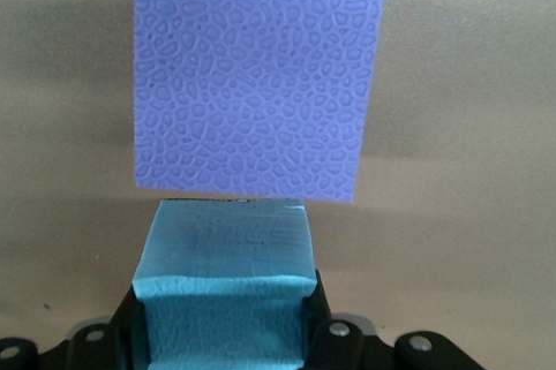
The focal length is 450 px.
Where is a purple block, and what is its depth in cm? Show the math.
Location: (254, 55)
Endpoints: (135, 72), (368, 89)
Size in pixels = sqrt((368 - 135)^2 + (89 - 72)^2) = 234 px
Physical size: about 5.8 cm
Depth = focal length * physical size / size in pixels = 450 * 5.8 / 234 = 11.2 cm
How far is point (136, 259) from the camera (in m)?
0.198
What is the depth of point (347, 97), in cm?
11.1
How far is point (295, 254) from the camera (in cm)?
14.8
